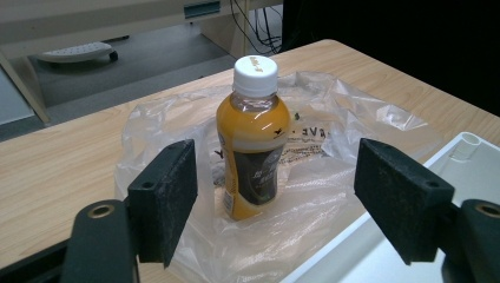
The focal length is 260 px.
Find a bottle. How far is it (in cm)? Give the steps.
Position in the image: (254, 142)
Edges: (220, 140), (288, 133)
Size in the image = √((288 - 220)² + (140 - 133)²) = 68 px
Real size ≈ 5.1 cm
Distance from the camera = focal length · real size / size in the image = 260 · 5.1 / 68 = 19.5 cm
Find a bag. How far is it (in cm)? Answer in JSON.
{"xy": [354, 118], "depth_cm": 31.6}
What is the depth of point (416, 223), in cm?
6.9
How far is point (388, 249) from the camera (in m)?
0.251
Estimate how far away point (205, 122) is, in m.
0.288
